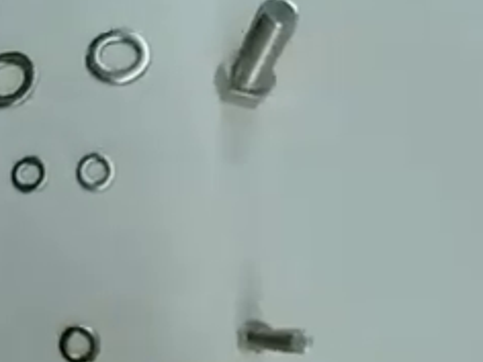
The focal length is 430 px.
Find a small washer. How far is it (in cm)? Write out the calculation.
Position in the image: (121, 37)
Opposite edges: (86, 57), (148, 57)
Span in pixels = 148 - 86 = 62 px
Physical span ~ 3.5 cm
Depth = focal length * physical span / span in pixels = 430 * 3.5 / 62 = 24.3 cm
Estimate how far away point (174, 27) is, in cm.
24.4
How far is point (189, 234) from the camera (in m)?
0.21
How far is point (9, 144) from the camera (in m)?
0.21
